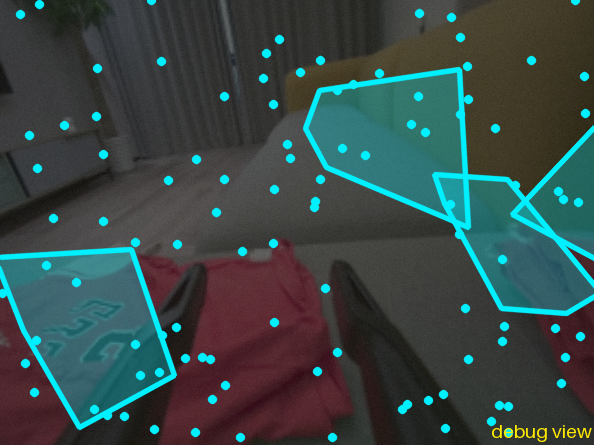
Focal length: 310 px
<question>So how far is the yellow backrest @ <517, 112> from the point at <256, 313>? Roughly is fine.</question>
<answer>53 cm</answer>
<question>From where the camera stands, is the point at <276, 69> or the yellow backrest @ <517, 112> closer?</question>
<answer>The yellow backrest @ <517, 112></answer>
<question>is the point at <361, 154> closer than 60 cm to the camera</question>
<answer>No</answer>
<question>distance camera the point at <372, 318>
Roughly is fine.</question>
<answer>8 cm</answer>
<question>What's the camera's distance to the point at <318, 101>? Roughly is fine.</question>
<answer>261 cm</answer>
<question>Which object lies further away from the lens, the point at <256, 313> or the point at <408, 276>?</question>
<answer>The point at <408, 276></answer>
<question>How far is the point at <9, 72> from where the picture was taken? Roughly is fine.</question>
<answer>216 cm</answer>
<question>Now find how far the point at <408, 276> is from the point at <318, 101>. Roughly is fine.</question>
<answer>254 cm</answer>
